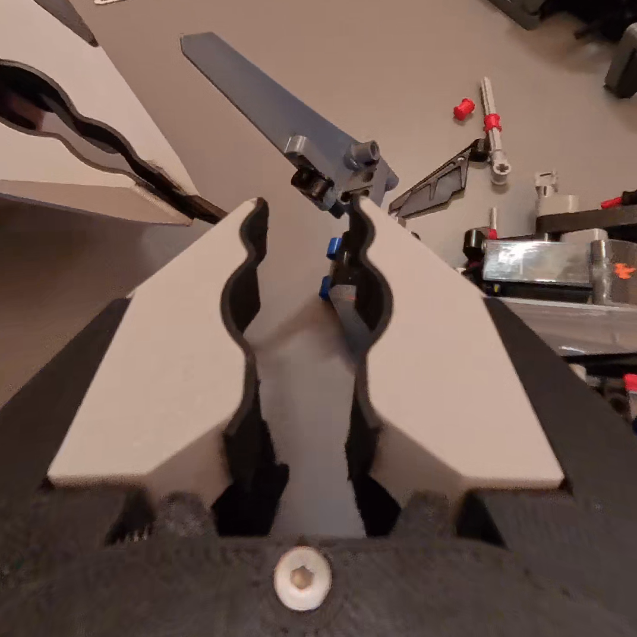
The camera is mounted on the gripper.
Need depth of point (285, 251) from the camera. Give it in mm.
Roughly 212 mm from the viewpoint.
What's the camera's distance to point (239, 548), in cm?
5.6 cm, roughly.
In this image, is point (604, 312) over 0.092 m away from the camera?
yes
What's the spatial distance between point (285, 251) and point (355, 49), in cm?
~13.3 cm
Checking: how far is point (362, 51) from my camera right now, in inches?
That's 9.8 in.
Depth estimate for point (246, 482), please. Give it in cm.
17.3 cm or so.
